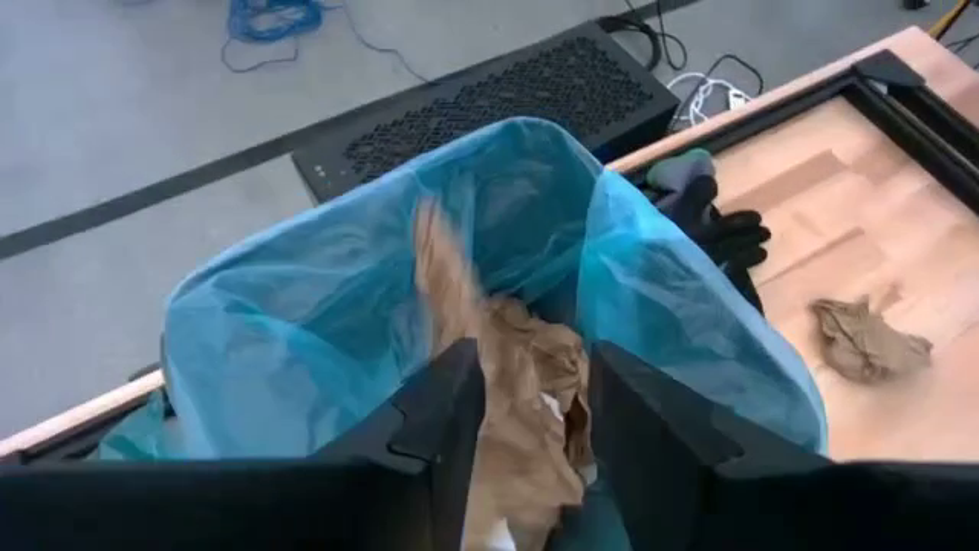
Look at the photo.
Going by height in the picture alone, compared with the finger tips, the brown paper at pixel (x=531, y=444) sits lower.
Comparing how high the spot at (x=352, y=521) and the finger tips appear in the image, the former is lower.
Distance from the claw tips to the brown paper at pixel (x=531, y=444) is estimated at 5.7 in.
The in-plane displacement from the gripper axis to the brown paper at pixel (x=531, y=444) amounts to 0.3 in right and 4.0 in down.
